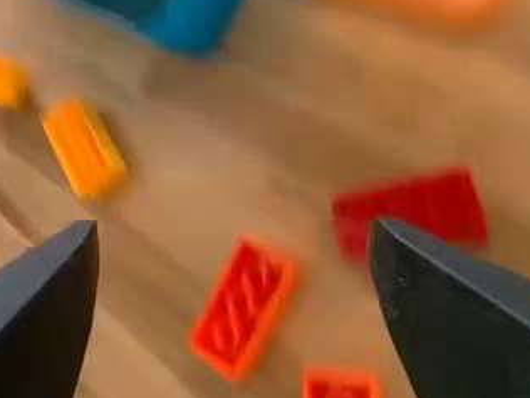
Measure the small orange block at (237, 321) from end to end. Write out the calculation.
Actual span ≈ 6.6 cm
Edges: (214, 366), (274, 251)
Apparent span = √((274 − 214)² + (366 − 251)²) = 130 px
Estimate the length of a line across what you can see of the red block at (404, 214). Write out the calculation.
Actual span ≈ 6.5 cm
Edges: (334, 223), (481, 206)
Apparent span = √((481 − 334)² + (223 − 206)²) = 148 px
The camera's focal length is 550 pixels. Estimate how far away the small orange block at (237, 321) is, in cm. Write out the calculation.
Distance from the camera = focal length × actual span / apparent span = 550 × 6.6 / 130 = 27.9 cm
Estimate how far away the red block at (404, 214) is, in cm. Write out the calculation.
Distance from the camera = focal length × actual span / apparent span = 550 × 6.5 / 148 = 24.2 cm
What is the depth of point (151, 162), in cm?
35.2
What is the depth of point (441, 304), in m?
0.080
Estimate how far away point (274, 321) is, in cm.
27.7
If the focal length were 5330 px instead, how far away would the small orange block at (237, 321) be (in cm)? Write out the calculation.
Distance from the camera = focal length × actual span / apparent span = 5330 × 6.6 / 130 = 270.6 cm
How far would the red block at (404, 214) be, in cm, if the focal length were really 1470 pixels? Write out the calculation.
Distance from the camera = focal length × actual span / apparent span = 1470 × 6.5 / 148 = 64.6 cm
